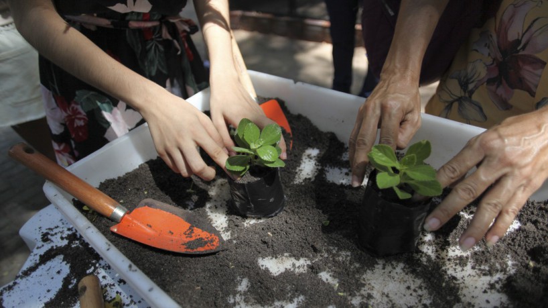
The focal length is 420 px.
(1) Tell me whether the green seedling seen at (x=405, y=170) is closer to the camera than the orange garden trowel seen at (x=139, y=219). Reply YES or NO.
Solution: YES
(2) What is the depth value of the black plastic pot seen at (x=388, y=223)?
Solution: 46.9 cm
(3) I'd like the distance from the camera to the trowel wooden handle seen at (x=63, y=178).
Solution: 51.1 cm
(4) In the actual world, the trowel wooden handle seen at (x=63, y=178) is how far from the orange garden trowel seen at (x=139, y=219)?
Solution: 10.2 cm
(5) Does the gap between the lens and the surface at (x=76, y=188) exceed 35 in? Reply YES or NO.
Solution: NO
